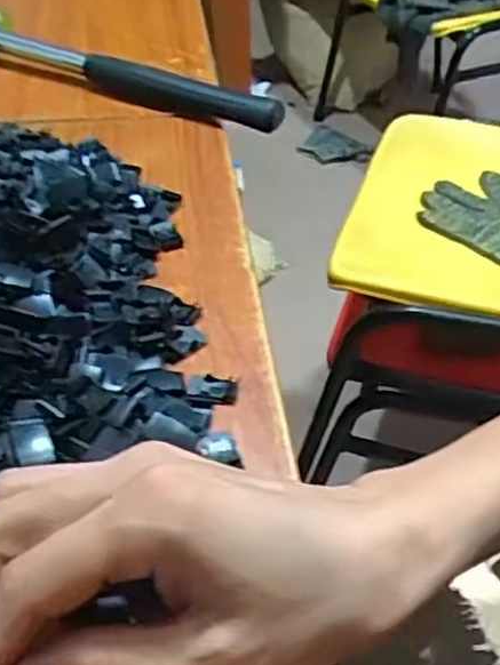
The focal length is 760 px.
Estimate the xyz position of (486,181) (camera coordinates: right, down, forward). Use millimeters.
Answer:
(259, -162, 842)

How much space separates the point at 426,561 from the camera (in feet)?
0.639

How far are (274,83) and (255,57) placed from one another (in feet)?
0.239

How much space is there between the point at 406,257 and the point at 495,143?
23.5cm

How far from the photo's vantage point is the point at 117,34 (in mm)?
580

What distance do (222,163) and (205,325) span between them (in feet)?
0.456

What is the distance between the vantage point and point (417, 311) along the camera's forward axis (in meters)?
0.669

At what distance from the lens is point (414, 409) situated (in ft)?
2.380

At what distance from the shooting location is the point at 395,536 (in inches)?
7.62

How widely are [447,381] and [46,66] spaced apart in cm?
41.8

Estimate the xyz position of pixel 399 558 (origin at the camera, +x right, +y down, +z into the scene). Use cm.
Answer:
(3.9, 5.9, 18.9)

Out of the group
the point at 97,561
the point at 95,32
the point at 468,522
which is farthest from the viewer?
the point at 95,32

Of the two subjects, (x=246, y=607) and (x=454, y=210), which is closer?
(x=246, y=607)

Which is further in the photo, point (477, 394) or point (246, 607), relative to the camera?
point (477, 394)

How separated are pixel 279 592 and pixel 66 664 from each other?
5.5 cm

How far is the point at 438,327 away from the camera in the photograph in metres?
0.670

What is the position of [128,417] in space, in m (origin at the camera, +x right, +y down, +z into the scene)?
(-0.045, 0.033, 0.287)

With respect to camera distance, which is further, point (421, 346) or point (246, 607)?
point (421, 346)

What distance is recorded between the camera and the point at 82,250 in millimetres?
359

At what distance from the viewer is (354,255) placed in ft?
2.337

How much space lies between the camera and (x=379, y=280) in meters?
0.680

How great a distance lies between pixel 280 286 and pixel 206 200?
3.210 ft

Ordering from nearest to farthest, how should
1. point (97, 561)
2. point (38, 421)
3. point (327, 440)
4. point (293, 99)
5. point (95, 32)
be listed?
point (97, 561)
point (38, 421)
point (95, 32)
point (327, 440)
point (293, 99)
